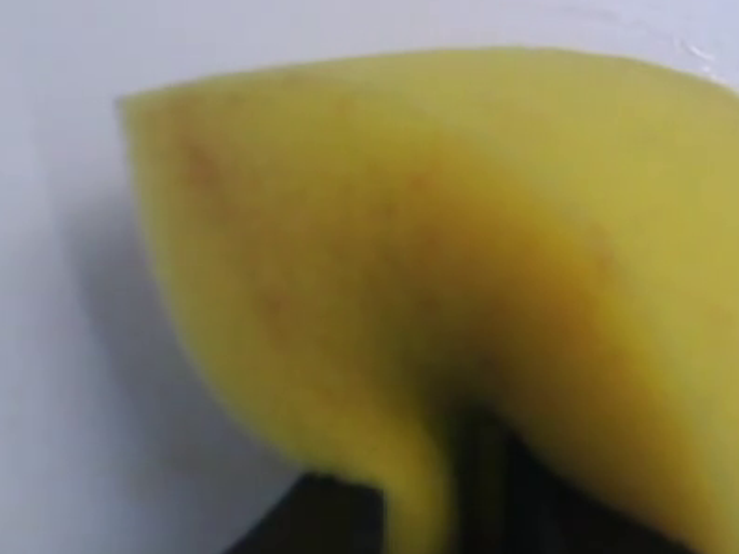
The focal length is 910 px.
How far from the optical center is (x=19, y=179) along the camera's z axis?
0.381ft

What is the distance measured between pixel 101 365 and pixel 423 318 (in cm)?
4.4

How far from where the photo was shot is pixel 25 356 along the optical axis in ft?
0.395

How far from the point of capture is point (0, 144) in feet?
0.379

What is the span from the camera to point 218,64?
0.380 feet

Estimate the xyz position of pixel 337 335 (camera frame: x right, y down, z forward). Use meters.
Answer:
(-0.004, 0.007, 0.106)

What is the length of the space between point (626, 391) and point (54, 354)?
0.234 feet

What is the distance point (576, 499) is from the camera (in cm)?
9.7

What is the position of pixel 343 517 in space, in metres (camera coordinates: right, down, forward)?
(-0.003, 0.024, 0.092)

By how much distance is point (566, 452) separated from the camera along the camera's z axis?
0.347 ft

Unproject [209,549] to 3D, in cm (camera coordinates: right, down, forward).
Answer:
(-2.1, 3.6, 12.6)

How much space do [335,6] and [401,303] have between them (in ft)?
0.129

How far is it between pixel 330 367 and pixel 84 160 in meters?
0.041

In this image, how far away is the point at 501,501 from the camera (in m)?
0.105

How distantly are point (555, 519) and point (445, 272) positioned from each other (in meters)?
0.030

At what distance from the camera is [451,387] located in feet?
0.353

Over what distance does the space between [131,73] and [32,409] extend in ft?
0.146

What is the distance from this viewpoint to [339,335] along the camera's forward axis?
4.18 inches
